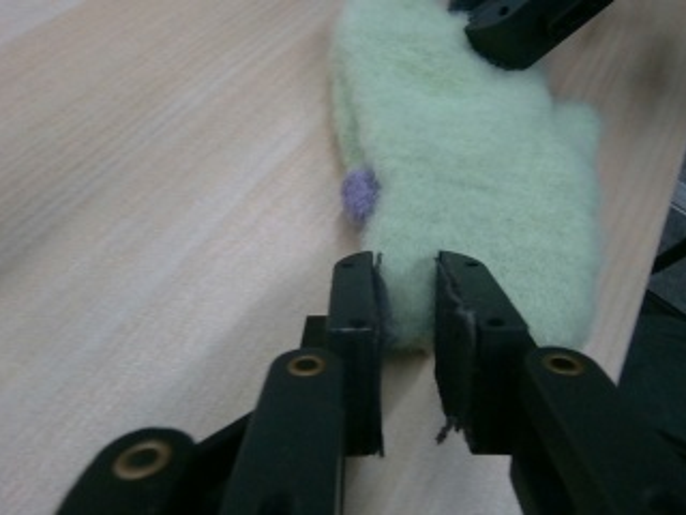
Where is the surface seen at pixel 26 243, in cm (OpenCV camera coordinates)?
(-7.1, -0.3, 10.7)

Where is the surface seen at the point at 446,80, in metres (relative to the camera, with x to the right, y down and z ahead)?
(0.030, -0.051, 0.132)

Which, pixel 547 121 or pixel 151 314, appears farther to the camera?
pixel 547 121

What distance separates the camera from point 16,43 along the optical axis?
13.3 cm

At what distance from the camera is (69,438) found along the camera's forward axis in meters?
0.091

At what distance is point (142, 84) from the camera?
135 mm

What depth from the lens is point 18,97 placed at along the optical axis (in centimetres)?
12.5

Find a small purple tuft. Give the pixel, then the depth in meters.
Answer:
(359, 194), 0.104 meters

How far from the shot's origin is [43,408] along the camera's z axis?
9.3cm

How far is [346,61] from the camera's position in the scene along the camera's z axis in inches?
4.91

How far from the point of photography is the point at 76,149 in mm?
121

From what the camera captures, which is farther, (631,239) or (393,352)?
(631,239)

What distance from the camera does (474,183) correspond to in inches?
4.04

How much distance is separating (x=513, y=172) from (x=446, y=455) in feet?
0.217

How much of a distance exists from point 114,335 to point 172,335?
12 millimetres

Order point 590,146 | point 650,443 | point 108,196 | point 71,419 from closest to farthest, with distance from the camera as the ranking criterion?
point 650,443
point 71,419
point 108,196
point 590,146

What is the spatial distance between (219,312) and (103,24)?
10.0 cm

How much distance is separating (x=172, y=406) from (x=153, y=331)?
1.7cm
